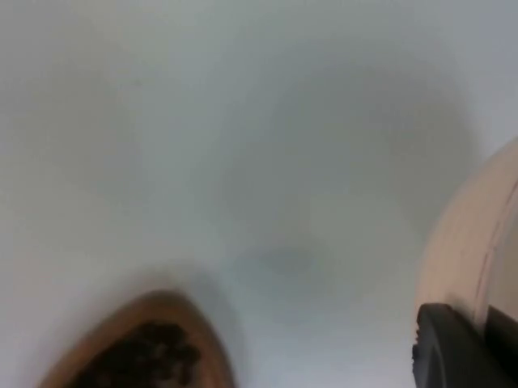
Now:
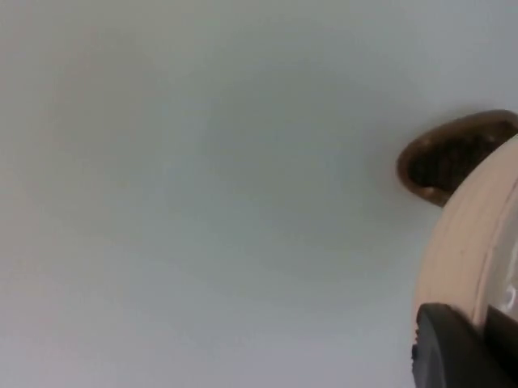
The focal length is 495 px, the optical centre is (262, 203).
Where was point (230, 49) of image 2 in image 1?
out of view
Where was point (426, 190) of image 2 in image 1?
out of view
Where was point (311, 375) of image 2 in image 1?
out of view
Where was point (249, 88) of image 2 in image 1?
out of view
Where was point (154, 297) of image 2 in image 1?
out of view
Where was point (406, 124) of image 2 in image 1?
out of view
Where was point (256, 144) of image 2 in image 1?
out of view
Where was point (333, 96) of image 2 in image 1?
out of view
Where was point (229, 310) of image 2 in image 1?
out of view
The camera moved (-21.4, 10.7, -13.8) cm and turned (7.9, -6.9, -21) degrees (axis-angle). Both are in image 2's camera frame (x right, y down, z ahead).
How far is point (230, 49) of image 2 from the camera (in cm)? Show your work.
Match in image 1: out of view, so can't triangulate
Depth ≈ 34.2 cm
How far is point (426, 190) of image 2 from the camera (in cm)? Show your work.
Match in image 1: out of view, so can't triangulate
Depth ≈ 32.7 cm
